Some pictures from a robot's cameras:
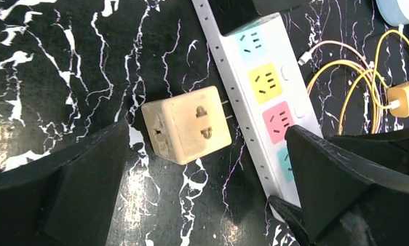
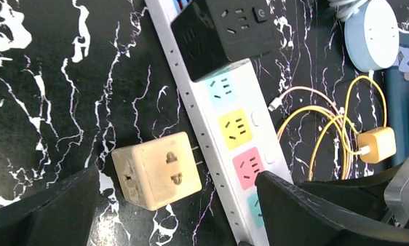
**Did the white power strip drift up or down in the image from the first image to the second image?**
down

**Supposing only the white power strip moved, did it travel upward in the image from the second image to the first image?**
yes

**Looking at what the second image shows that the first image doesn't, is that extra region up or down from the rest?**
up

